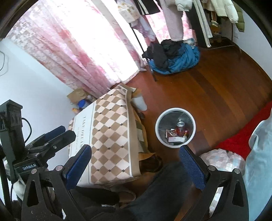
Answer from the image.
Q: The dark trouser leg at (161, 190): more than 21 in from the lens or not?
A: no
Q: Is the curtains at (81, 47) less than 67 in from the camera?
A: yes
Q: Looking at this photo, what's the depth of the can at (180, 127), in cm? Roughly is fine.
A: 68 cm
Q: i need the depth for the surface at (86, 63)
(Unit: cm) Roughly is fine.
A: 95 cm
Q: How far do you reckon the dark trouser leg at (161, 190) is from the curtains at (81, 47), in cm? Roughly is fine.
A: 126 cm
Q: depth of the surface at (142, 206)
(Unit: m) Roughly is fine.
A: 0.29 m
